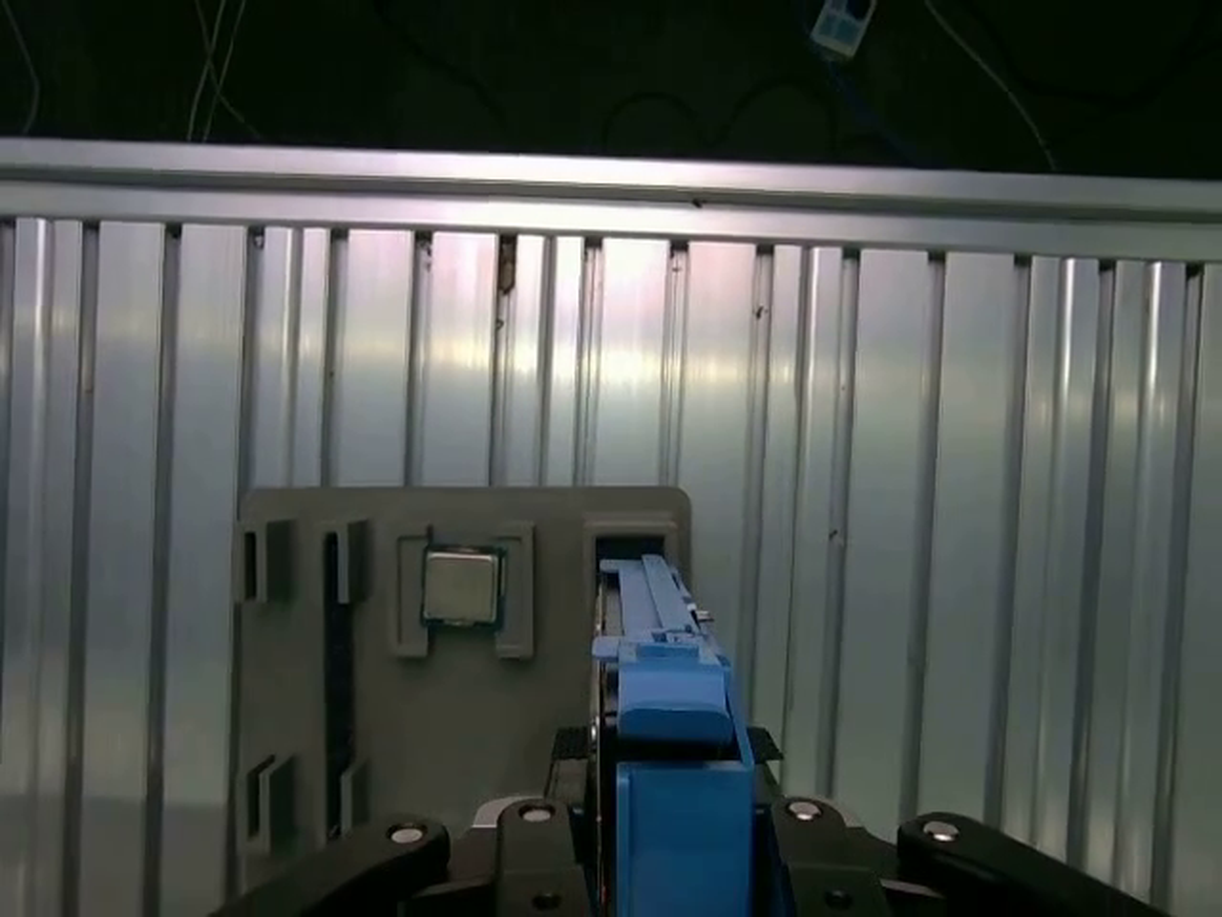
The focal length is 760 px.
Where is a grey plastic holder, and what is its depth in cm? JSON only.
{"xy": [375, 705], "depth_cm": 34.7}
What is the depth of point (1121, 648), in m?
0.348
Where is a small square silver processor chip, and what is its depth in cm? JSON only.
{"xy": [461, 577], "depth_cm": 33.3}
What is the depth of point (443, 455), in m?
0.353
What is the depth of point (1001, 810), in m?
0.350
